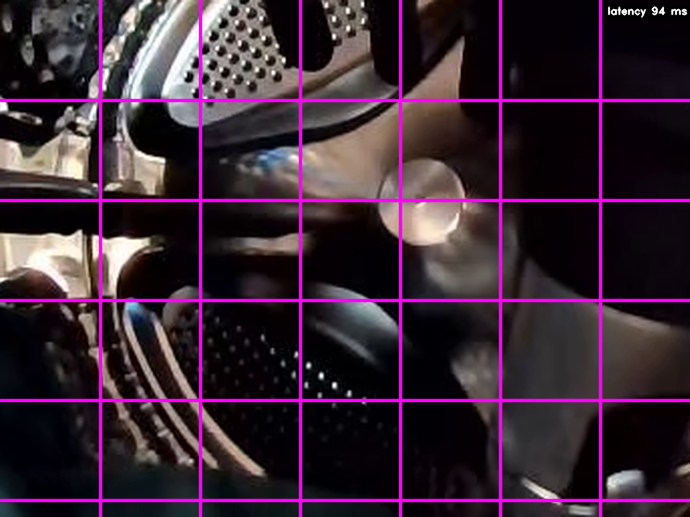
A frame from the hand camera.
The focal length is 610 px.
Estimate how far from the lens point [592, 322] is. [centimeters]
8.3cm

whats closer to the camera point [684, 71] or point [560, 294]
point [684, 71]

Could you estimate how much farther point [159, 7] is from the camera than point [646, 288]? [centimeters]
42.0cm

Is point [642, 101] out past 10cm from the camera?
no

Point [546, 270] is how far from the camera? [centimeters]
8.6cm

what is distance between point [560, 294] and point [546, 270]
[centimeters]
0.4cm

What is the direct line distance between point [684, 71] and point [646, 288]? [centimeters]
3.1cm

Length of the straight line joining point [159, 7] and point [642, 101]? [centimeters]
50.0cm

